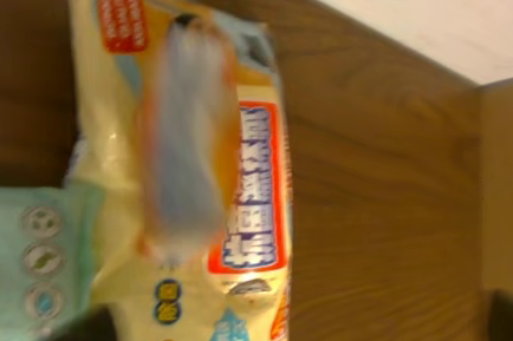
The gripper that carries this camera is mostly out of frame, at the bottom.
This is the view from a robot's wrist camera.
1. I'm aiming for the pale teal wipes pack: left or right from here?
left
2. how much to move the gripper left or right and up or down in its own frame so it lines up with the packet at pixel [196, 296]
left 1.6 in, down 1.4 in
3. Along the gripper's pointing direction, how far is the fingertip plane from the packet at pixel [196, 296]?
2.2 in
